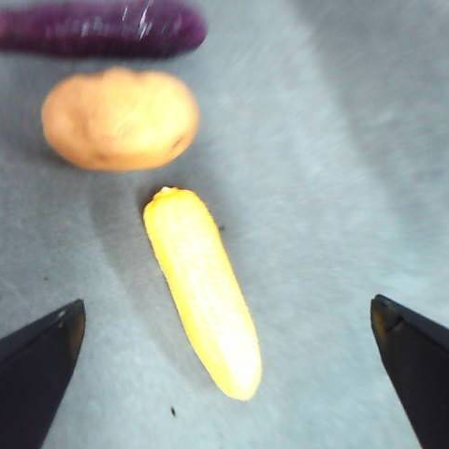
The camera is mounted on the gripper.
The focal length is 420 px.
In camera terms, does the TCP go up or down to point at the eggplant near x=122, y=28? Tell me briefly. Up, in the camera frame.
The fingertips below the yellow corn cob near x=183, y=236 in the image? Yes.
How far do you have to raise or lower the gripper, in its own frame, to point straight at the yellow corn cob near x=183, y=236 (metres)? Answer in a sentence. It's 0.023 m down.
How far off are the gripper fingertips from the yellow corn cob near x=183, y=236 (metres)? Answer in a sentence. It measures 0.125 m.
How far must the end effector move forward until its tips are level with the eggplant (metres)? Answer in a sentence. I'd say 0.203 m.
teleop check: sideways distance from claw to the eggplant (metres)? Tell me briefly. For the eggplant: 0.073 m left.
